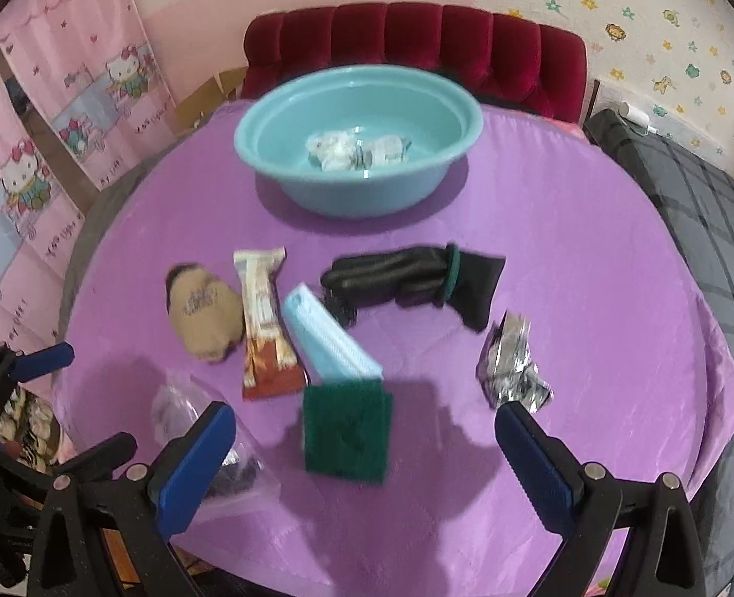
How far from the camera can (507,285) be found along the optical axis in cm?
27.7

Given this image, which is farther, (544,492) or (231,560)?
(231,560)

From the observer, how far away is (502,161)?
0.371 metres

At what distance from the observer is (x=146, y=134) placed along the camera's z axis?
1.036 m

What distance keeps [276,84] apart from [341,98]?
2.616ft

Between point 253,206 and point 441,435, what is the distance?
1.062ft

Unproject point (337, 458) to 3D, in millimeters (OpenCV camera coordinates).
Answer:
(-21, 116, 208)

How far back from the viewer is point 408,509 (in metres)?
0.195

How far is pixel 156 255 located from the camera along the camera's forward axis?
13.16 inches

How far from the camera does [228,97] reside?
35.09 inches

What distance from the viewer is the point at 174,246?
1.112 ft

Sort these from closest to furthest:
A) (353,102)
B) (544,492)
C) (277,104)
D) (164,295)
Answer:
(544,492) → (164,295) → (277,104) → (353,102)

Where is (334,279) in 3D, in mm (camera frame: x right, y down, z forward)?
(-26, -15, 254)

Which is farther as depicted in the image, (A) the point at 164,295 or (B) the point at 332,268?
(A) the point at 164,295

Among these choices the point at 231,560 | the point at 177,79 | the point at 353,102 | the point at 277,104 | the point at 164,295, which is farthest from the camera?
the point at 177,79

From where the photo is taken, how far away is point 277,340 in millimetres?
242

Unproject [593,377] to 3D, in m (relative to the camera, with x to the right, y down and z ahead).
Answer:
(0.202, 0.067, 0.222)

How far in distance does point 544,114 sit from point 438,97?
2.701 feet

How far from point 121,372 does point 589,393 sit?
0.466 metres

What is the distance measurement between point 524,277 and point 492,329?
69 millimetres

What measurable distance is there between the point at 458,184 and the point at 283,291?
0.777ft

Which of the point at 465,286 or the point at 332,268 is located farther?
the point at 332,268

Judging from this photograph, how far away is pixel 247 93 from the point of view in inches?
36.38
